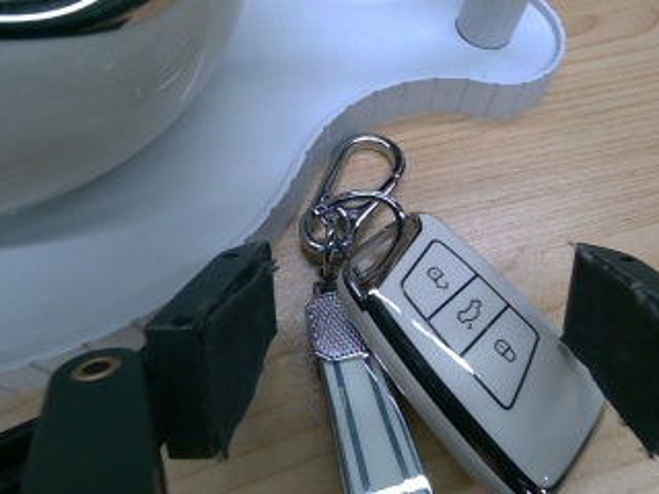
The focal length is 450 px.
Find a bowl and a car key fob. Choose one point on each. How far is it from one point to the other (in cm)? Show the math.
Bowl: pixel (75, 75), depth ≈ 6.4 cm
Car key fob: pixel (489, 375), depth ≈ 9.3 cm
Difference in the image plane ≈ 8.4 cm
Depth difference = 9.3 - 6.4 = 2.9 cm
Distance = √(difference in the image plane² + depth difference²) = √(8.4² + 2.9²) = 8.9 cm
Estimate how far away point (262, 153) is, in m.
0.123
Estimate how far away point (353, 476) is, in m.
0.089
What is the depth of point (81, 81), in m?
0.065
